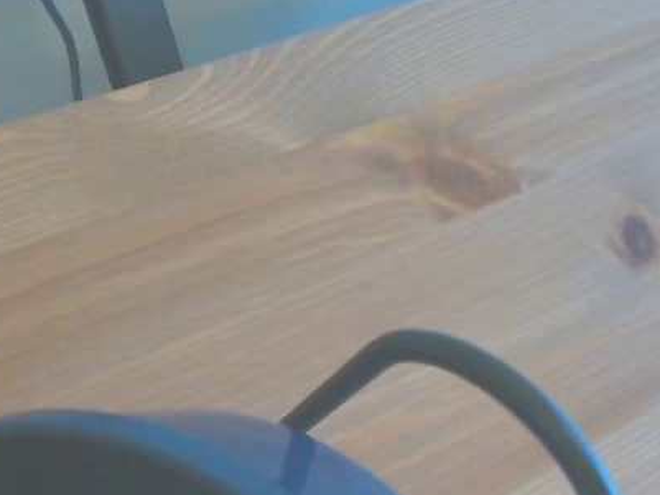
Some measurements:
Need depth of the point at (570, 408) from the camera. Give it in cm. 29.5 cm.
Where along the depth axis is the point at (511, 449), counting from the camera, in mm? 283 mm.
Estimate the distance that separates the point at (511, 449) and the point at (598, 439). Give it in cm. 2.7 cm.
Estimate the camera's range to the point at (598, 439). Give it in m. 0.292 m.
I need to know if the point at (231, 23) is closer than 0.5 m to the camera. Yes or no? No.
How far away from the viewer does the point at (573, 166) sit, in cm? 34.9 cm.
